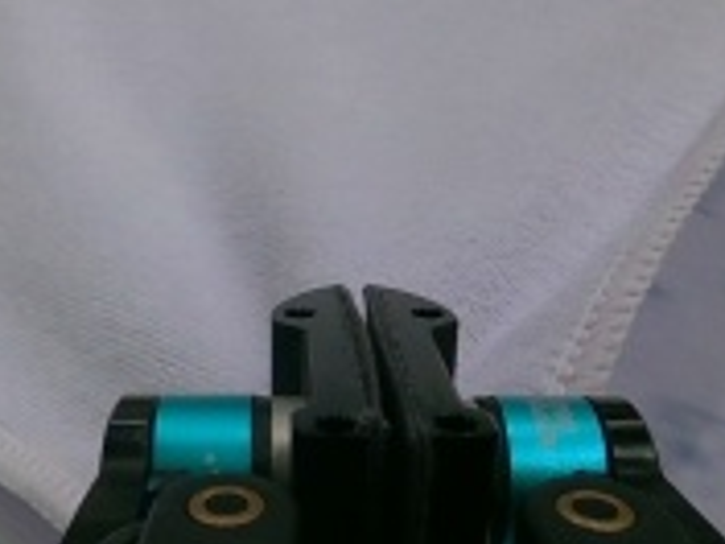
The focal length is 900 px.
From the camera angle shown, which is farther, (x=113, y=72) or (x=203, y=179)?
(x=113, y=72)

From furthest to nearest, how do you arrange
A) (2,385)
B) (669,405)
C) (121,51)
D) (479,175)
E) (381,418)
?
(121,51) > (479,175) > (669,405) > (2,385) > (381,418)

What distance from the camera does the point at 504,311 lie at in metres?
0.18

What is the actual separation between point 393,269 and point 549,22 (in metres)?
0.10

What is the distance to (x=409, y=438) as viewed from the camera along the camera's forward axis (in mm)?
83

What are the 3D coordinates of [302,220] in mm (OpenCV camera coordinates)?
(-14, -11, 202)

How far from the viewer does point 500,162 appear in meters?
0.21

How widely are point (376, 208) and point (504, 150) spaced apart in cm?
3.5

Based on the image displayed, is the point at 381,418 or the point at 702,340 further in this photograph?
the point at 702,340

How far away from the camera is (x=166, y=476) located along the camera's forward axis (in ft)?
0.27

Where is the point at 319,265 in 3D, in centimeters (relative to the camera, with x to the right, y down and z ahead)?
(-1.0, -0.1, 19.3)

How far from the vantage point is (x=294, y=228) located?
0.657 ft

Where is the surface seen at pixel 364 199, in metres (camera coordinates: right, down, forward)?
(0.000, -0.016, 0.208)

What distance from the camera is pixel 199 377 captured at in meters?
0.17

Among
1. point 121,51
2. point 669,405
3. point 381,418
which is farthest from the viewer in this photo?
point 121,51

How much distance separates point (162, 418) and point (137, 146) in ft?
0.46

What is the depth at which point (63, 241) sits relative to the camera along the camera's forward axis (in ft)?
0.64

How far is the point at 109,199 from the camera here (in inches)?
7.92

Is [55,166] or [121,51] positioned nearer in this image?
[55,166]

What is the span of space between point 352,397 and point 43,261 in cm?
12.5

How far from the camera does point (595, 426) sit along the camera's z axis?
0.282ft

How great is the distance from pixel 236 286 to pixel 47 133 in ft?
0.22

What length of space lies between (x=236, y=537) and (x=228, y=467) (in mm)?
18
